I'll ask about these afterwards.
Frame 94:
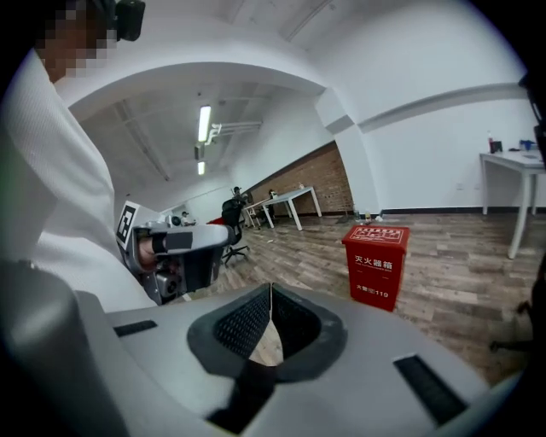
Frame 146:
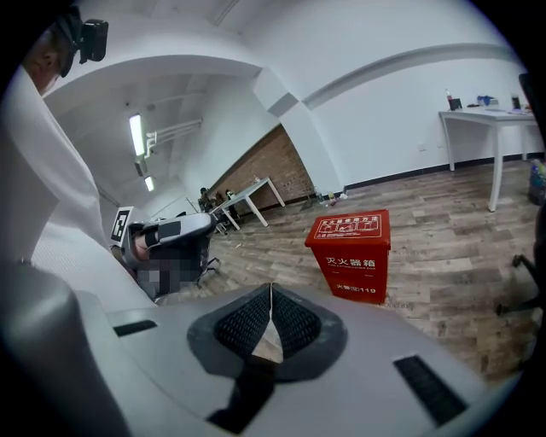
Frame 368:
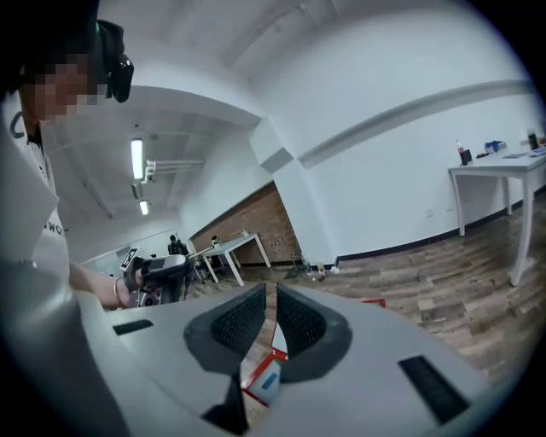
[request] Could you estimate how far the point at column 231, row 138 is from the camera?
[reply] approximately 6.9 feet
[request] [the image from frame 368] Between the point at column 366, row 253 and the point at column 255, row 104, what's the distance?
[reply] approximately 8.1 feet
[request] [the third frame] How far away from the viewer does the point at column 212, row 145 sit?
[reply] approximately 8.0 feet
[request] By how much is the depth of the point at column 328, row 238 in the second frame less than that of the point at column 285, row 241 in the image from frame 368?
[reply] 5.3 feet
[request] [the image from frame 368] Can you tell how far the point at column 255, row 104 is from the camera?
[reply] approximately 4.6 feet
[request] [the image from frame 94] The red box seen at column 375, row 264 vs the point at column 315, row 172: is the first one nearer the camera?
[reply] yes
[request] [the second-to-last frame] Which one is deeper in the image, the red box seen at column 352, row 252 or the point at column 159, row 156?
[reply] the point at column 159, row 156
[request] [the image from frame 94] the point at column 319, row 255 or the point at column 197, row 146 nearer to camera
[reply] the point at column 319, row 255
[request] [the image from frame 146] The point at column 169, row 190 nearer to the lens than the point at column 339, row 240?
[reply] no
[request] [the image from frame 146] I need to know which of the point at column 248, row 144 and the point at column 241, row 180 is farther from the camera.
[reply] the point at column 241, row 180
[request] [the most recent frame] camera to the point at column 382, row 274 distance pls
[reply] approximately 3.3 feet
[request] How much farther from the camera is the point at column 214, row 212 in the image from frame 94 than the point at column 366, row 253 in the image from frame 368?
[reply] 14.4 feet
